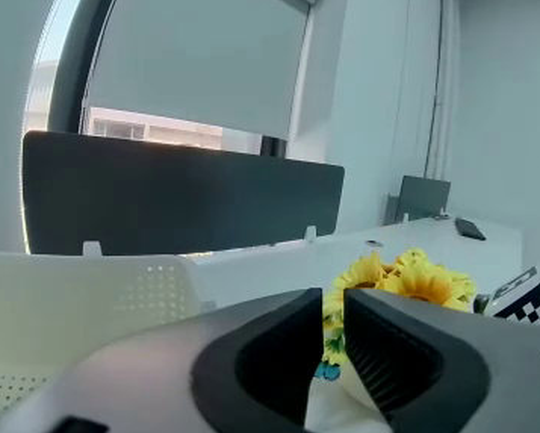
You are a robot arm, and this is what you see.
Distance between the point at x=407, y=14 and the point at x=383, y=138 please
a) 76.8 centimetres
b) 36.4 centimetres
a) 76.8 centimetres
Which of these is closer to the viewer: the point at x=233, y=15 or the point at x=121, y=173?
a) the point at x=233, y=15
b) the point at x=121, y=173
b) the point at x=121, y=173
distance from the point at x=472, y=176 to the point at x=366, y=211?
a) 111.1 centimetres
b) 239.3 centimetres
a) 111.1 centimetres
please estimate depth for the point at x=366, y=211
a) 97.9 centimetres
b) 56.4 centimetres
a) 97.9 centimetres
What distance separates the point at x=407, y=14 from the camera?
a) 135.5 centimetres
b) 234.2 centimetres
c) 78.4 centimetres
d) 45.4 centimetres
c) 78.4 centimetres
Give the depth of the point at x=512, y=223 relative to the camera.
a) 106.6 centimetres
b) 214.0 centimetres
a) 106.6 centimetres
